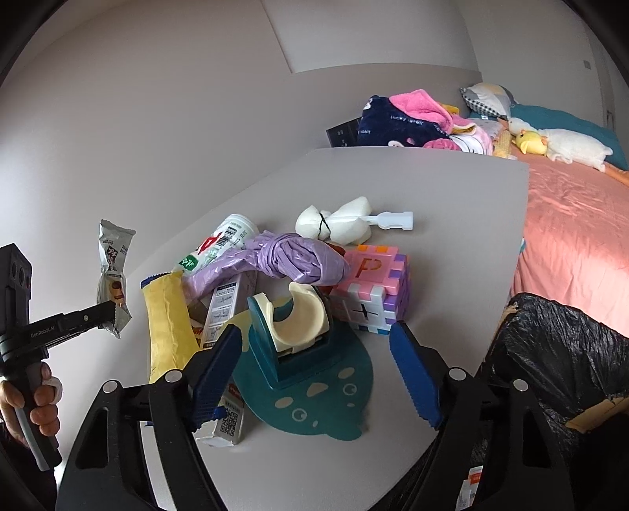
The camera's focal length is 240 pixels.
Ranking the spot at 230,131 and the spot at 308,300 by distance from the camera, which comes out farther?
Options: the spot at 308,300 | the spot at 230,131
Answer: the spot at 230,131
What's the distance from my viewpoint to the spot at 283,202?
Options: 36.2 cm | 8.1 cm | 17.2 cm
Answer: 36.2 cm
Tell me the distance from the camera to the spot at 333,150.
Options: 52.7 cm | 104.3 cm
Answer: 52.7 cm
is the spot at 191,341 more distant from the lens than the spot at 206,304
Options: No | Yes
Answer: No
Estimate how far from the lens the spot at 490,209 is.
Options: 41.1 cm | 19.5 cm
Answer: 19.5 cm
